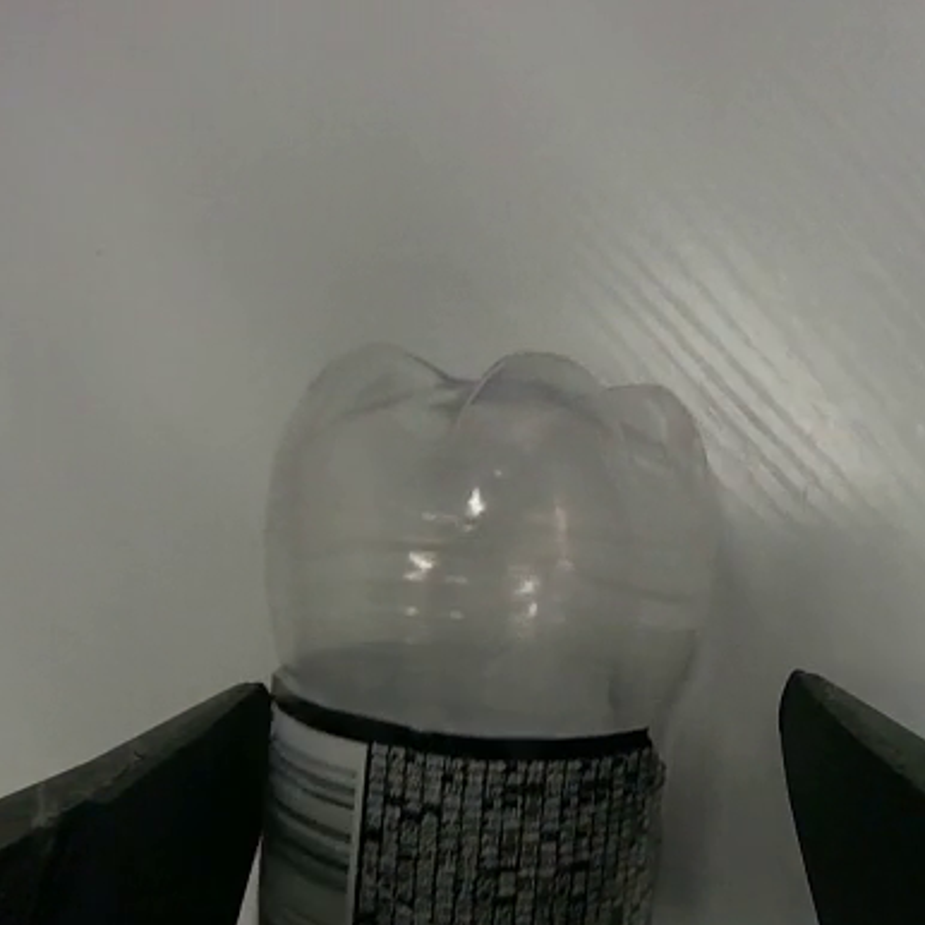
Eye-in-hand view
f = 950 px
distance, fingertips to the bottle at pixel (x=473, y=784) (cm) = 4.3
